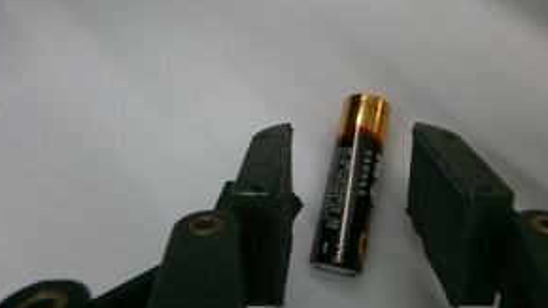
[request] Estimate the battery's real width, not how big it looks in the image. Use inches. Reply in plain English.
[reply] Probably around 0.5 inches.
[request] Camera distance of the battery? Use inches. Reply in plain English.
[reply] Around 3.9 inches.
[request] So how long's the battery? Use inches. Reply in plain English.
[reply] It's about 1.8 inches long.
